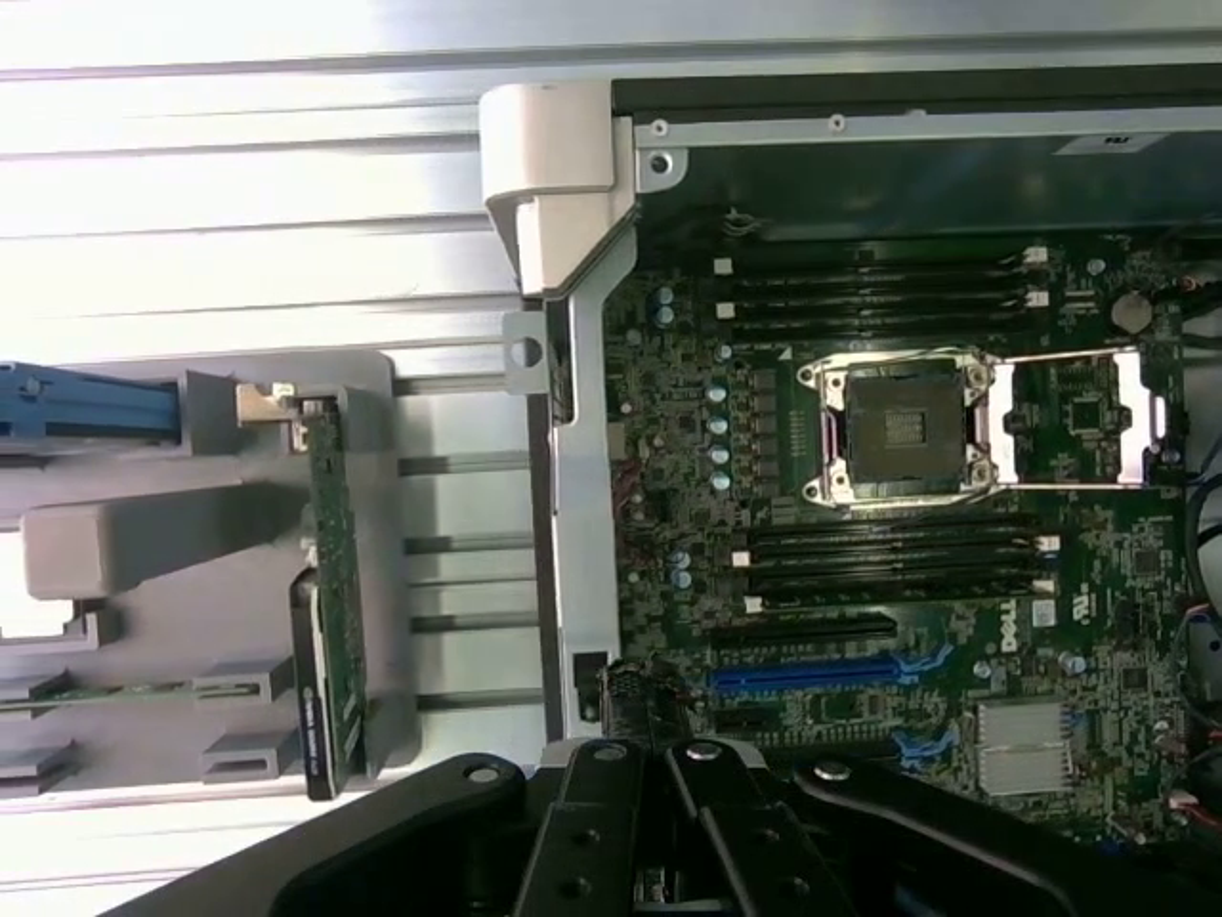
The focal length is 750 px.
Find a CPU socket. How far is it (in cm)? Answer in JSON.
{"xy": [905, 411], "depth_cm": 36.0}
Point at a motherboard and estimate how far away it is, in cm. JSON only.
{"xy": [898, 457], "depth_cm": 36.1}
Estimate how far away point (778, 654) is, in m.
0.36
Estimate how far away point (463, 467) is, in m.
0.38
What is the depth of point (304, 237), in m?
0.37
